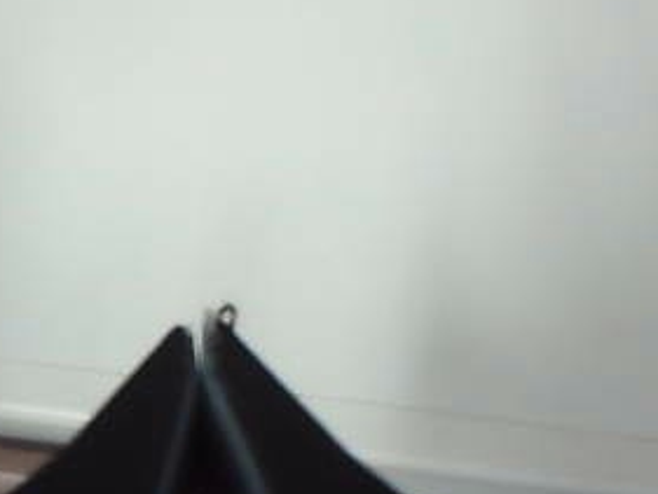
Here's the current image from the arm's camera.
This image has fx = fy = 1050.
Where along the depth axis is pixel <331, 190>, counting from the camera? Pixel <331, 190> sits about 263 millimetres away.
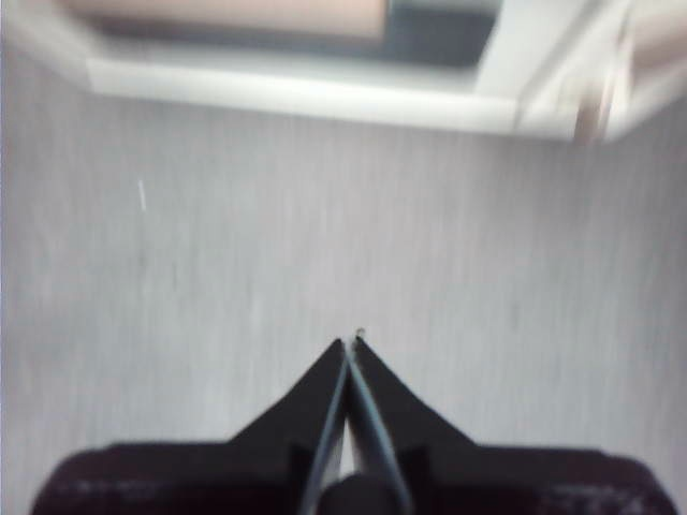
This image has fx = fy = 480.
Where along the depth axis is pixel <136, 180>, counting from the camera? Pixel <136, 180> sits about 361 millimetres away.
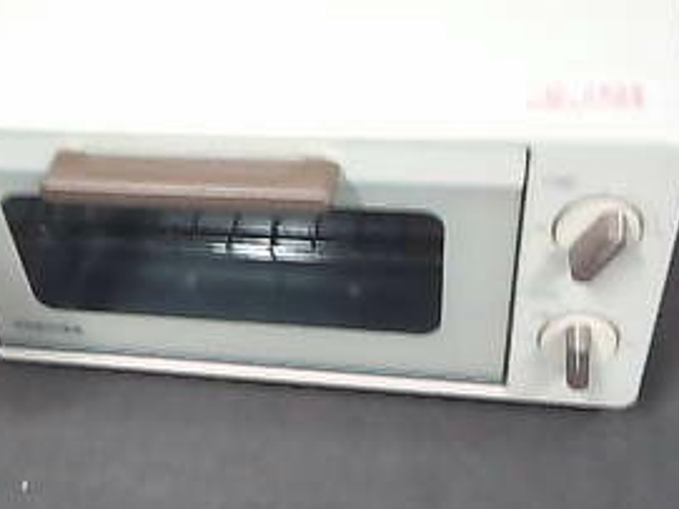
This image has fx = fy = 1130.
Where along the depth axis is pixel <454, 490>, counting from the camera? Pixel <454, 490> sits about 600 millimetres away.
